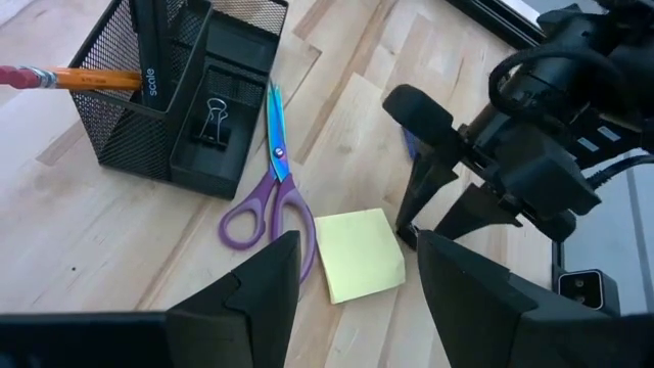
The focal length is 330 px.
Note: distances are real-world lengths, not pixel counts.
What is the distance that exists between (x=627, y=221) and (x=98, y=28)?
2954 mm

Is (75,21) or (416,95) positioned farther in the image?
(75,21)

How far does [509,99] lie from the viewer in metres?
0.24

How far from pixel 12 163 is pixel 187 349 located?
0.29 metres

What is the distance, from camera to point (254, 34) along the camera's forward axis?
0.37 m

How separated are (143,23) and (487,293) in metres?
0.25

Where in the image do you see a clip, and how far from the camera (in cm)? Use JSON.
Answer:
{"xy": [213, 117], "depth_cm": 30.0}

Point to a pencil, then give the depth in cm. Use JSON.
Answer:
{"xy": [71, 76], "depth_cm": 17.1}

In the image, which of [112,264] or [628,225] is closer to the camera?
[112,264]

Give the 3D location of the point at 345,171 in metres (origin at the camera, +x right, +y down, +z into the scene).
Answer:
(0.016, -0.017, 0.341)

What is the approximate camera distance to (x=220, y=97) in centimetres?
31.3

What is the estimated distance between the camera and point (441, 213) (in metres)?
0.37

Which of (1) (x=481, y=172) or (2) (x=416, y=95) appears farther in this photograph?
(1) (x=481, y=172)

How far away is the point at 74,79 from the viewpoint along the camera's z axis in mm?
173

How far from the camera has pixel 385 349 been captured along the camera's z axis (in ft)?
0.92

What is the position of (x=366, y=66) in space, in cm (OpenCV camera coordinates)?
(4.6, -15.3, 41.8)

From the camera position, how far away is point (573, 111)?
0.24 metres

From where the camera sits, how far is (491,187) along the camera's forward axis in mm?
279

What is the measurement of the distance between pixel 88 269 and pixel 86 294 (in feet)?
0.06
